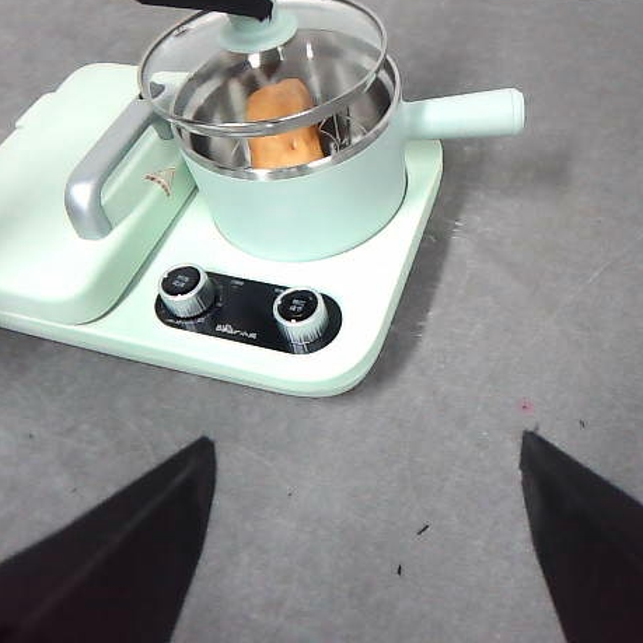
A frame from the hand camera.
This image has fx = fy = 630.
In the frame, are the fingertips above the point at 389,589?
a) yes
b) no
a)
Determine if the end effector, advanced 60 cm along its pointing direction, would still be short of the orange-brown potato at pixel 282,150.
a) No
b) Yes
a)
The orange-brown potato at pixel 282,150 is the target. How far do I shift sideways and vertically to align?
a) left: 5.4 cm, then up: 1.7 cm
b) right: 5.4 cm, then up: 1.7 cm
a)
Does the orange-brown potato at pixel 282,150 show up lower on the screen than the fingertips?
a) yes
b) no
b)
